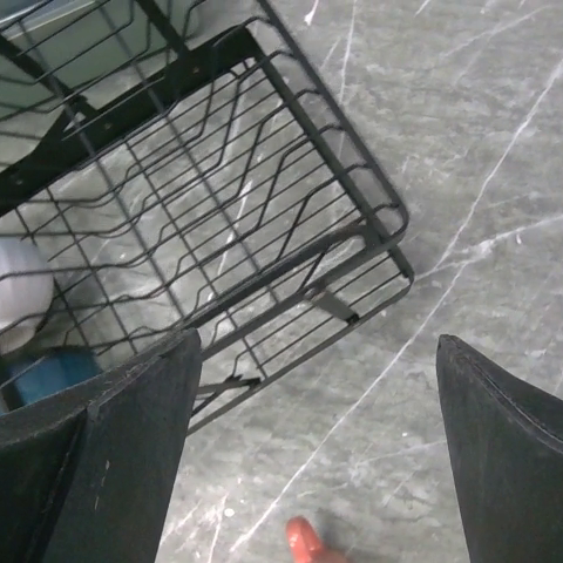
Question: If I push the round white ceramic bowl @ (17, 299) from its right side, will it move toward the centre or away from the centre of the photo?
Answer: Away from the centre

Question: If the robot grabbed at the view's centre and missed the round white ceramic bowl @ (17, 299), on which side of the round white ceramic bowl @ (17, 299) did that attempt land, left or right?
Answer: Right

